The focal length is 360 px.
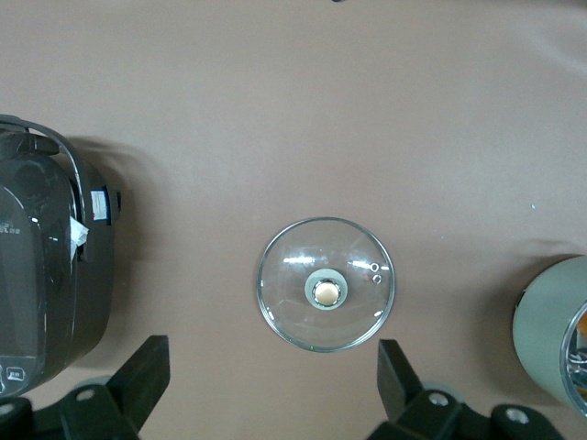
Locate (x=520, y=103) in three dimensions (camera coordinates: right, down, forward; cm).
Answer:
(37.7, -20.4, 59.3)

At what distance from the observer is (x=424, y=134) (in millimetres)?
603

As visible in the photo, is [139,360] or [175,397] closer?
[139,360]

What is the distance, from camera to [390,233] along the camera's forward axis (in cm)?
61.7

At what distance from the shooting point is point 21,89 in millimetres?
625

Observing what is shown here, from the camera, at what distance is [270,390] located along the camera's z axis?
2.117ft

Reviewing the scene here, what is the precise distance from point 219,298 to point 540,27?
0.713 meters

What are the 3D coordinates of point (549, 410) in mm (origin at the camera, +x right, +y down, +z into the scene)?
(448, 330, 624)

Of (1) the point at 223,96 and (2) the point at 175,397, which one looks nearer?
(1) the point at 223,96

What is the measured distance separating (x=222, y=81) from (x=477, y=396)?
0.715 metres

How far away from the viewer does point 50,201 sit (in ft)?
1.530

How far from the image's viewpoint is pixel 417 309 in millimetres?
623

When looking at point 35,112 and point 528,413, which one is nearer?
point 528,413

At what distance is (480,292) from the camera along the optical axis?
0.616 m

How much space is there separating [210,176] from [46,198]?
24.4 cm

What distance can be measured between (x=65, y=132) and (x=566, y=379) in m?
0.877

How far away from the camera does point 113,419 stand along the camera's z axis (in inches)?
3.45
